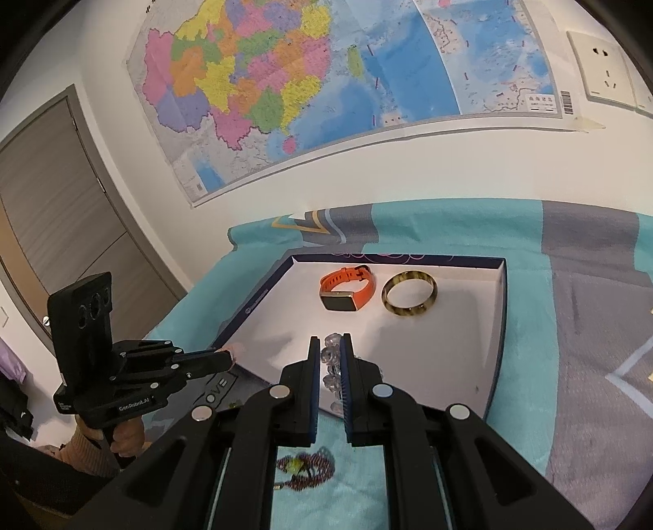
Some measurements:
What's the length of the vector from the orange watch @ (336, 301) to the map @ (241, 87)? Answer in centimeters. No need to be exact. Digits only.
41
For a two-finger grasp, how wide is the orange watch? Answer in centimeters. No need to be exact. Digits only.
6
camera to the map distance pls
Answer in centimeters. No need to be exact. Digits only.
33
